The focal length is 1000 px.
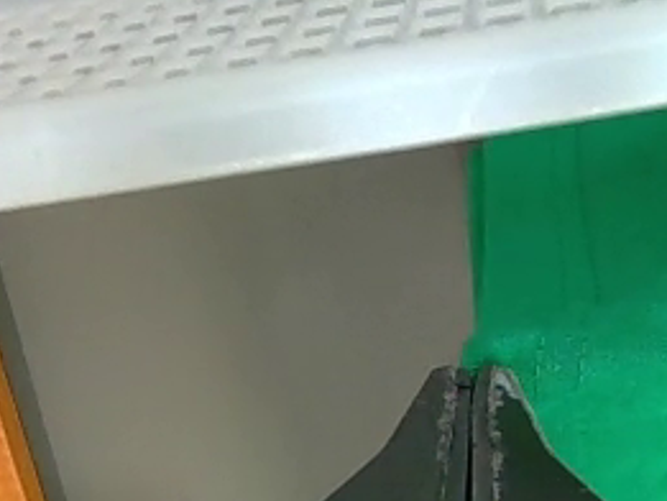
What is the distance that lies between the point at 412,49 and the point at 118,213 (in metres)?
0.140

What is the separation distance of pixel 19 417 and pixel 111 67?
0.137m

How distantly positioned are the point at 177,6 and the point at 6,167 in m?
0.068

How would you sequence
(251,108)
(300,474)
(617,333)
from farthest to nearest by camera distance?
(300,474) > (617,333) > (251,108)

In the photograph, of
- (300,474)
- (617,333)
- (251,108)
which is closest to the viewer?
(251,108)

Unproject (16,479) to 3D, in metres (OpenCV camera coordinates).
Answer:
(-0.080, 0.059, 0.268)

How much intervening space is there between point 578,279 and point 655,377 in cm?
3.6

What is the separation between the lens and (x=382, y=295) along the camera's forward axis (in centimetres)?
25.7

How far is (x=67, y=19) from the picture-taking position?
0.223 m

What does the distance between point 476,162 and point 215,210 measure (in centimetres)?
6.7

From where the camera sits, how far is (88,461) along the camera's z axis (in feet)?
0.929

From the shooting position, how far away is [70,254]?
0.887ft

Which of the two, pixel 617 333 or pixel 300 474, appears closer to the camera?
pixel 617 333

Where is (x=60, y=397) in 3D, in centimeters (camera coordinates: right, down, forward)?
(-7.3, 4.0, 28.0)

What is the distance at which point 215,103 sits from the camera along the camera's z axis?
147mm

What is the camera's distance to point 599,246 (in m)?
0.239

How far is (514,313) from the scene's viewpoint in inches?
9.74

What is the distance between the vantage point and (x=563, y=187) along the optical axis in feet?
0.779

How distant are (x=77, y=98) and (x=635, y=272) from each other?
5.59 inches

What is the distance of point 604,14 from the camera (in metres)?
0.137

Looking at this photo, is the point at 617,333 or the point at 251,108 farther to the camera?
the point at 617,333

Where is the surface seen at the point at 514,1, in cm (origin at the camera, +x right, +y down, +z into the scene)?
(2.9, -3.9, 15.6)
